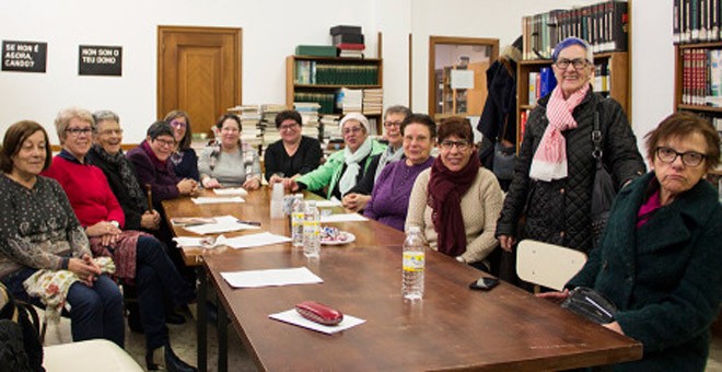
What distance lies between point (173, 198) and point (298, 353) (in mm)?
3366

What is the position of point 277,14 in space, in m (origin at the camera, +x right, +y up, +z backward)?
(-0.93, 1.90, -7.98)

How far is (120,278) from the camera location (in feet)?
12.4

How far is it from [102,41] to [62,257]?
474 centimetres

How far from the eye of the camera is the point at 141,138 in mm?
7586

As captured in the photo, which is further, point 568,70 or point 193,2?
point 193,2

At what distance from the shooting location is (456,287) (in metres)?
2.32

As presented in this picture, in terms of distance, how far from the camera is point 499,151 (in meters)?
5.66

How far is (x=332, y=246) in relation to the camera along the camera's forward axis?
3021 mm

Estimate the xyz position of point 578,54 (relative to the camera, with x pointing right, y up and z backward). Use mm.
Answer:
(944, 573, -3125)

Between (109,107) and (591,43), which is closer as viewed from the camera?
(591,43)

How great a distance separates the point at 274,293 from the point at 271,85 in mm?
6003

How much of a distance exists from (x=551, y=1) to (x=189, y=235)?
24.2 ft

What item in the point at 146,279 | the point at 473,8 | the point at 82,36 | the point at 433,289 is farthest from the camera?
the point at 473,8

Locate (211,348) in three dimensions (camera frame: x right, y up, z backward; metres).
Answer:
(-0.83, -0.90, -3.99)

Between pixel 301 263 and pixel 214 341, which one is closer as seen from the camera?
pixel 301 263

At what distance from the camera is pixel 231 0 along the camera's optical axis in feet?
25.6

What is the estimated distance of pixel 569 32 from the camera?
5.36 m

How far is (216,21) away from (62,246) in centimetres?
492

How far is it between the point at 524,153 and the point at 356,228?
89cm

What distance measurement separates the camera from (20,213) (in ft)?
10.4

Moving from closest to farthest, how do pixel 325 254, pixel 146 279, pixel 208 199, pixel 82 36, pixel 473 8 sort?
1. pixel 325 254
2. pixel 146 279
3. pixel 208 199
4. pixel 82 36
5. pixel 473 8

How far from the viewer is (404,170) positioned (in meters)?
4.08
